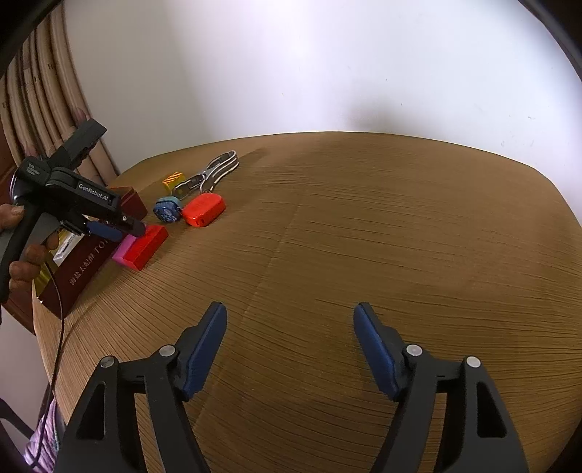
Q1. Estimate depth: the spot at pixel [223, 323]. Roughly is fine.
A1. Roughly 0.10m

Q2. How far from the spot at pixel [146, 197] is the spot at pixel [177, 131]? Roughly is fine.
A2. Roughly 0.29m

Q3. How far back from the lens is the spot at pixel [411, 129]? Roughly is fine.
A3. Roughly 0.34m

Q4. Which is at less depth: the spot at pixel [433, 82] or the spot at pixel [177, 131]?
A4. The spot at pixel [433, 82]

Q5. At what distance from the camera does the spot at pixel [345, 225] appear? Roughly is fine.
A5. Roughly 0.20m

Q6. Looking at this photo, what's the depth of the spot at pixel [146, 197]? Roughly is fine.
A6. Roughly 0.37m

Q7. Please give distance of the spot at pixel [345, 225] from the spot at pixel [433, 82]. Roughly is fine.
A7. Roughly 0.34m

